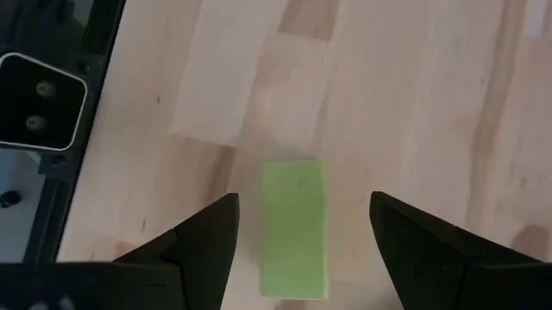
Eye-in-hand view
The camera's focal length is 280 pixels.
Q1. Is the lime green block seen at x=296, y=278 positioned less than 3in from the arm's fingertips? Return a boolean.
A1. True

